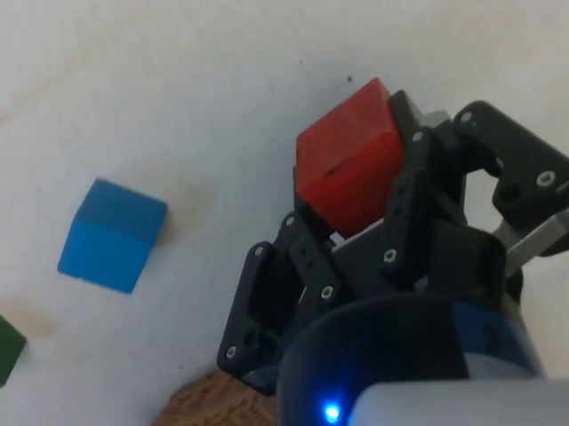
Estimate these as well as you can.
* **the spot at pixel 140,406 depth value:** 51 centimeters
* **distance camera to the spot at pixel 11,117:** 34 centimeters
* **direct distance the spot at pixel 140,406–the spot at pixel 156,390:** 3 centimeters
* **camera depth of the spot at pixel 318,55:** 32 centimeters
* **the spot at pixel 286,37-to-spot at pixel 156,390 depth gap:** 18 centimeters
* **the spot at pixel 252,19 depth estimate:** 31 centimeters
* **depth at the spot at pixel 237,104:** 34 centimeters
